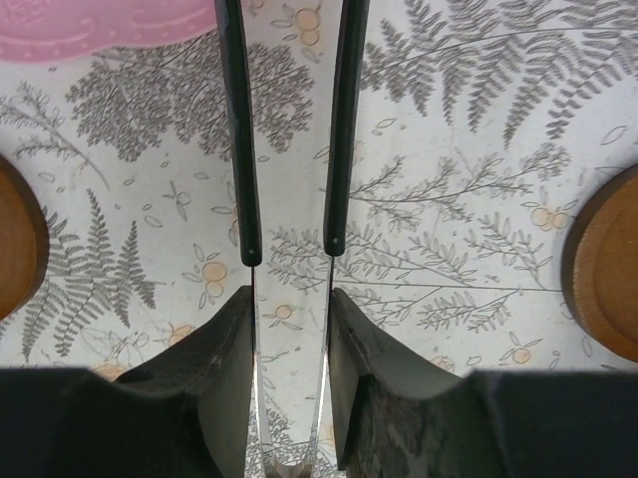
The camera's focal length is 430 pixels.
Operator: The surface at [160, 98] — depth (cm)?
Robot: Depth: 20.8 cm.
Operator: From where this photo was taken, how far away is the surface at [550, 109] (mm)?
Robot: Roughly 212 mm.
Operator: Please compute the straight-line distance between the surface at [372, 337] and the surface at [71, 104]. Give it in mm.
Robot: They're about 196 mm apart.
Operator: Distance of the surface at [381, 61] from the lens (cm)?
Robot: Around 20.6 cm.
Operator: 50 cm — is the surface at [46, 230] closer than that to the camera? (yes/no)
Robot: yes
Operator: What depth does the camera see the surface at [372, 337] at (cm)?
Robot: Looks like 9.8 cm.
